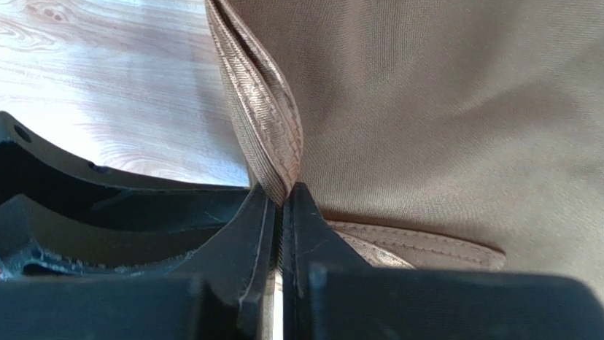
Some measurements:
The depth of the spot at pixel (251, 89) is 12.1 centimetres.
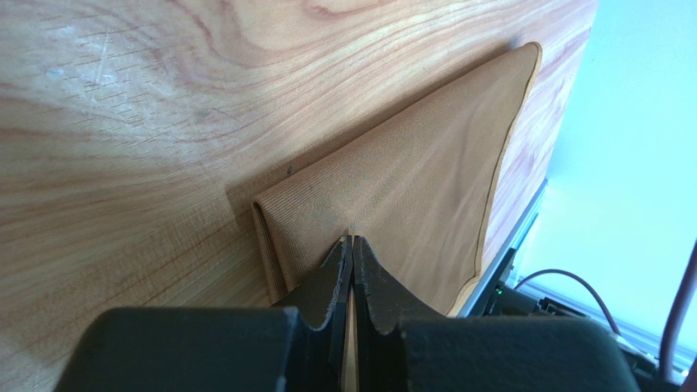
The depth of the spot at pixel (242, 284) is 11.4 centimetres.
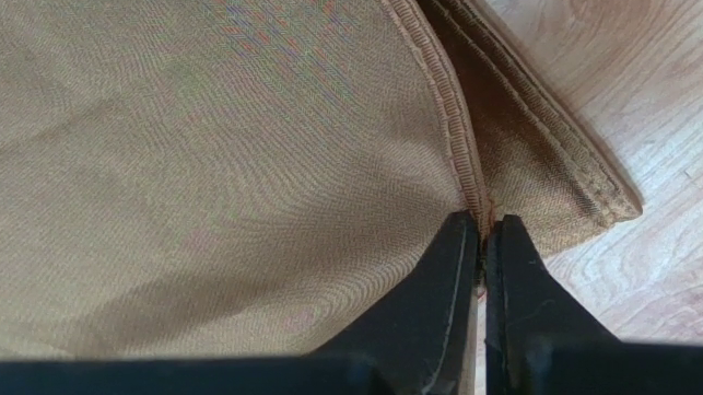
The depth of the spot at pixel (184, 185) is 19.8 centimetres.
